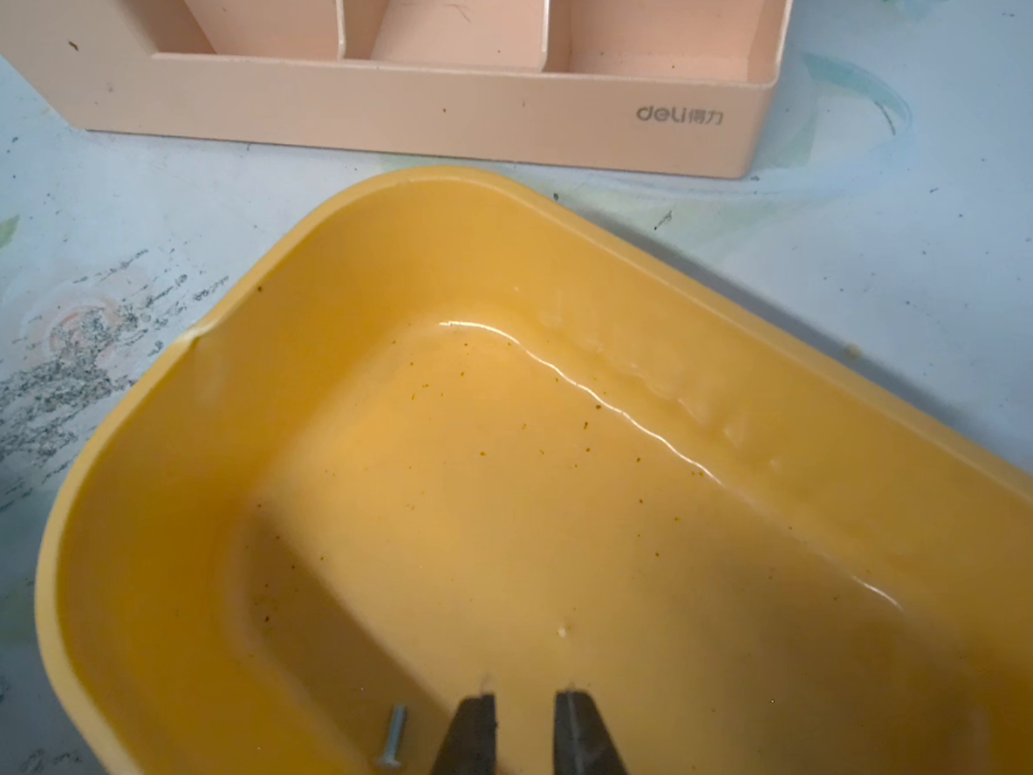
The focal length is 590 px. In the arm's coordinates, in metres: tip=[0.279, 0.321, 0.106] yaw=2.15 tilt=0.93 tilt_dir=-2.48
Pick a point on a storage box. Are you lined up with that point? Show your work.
Storage box: pixel (463, 48)
Going straight down, the gripper lands at: (544, 707)
Gap right in the image: about -0.028 m
Gap up in the image: about 0.235 m
Image right, in the arm's axes = (cos(yaw), sin(yaw)) = (cos(2.15), sin(2.15)) = (-0.547, 0.837)
Image up, in the arm's axes = (-sin(yaw), cos(yaw)) = (-0.837, -0.547)
Move = gap right * image right + gap up * image up = -0.028 * (-0.547, 0.837) + 0.235 * (-0.837, -0.547) = (-0.181, -0.152) m
Target = tip + move = (0.279, 0.321) + (-0.181, -0.152) = (0.098, 0.169) m
Length of the move = sqrt((-0.181)^2 + (-0.152)^2) = 0.236 m
Lined up (within 0.02 m)? 0.236 >= 0.02, so no
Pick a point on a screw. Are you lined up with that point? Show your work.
Screw: pixel (400, 709)
Going straight down, the gripper lands at: (544, 707)
Gap right in the image: about -0.044 m
Gap up in the image: about -0.001 m
Image right, in the arm's axes = (cos(yaw), sin(yaw)) = (cos(2.15), sin(2.15)) = (-0.547, 0.837)
Image up, in the arm's axes = (-sin(yaw), cos(yaw)) = (-0.837, -0.547)
Move = gap right * image right + gap up * image up = -0.044 * (-0.547, 0.837) + (-0.001) * (-0.837, -0.547) = (0.025, -0.036) m
Target = tip + move = (0.279, 0.321) + (0.025, -0.036) = (0.304, 0.285) m
Length of the move = sqrt(0.025^2 + (-0.036)^2) = 0.044 m
Lined up (within 0.02 m)? 0.044 >= 0.02, so no
